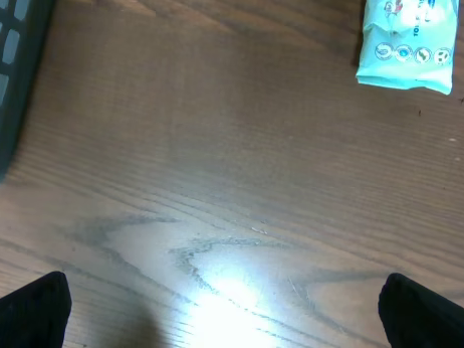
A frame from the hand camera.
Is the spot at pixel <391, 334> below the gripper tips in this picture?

yes

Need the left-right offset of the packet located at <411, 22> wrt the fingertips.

15.1cm right

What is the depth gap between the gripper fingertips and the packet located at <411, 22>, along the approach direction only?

21.4cm

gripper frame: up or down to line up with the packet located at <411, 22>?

up

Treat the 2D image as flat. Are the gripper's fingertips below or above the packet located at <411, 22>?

below

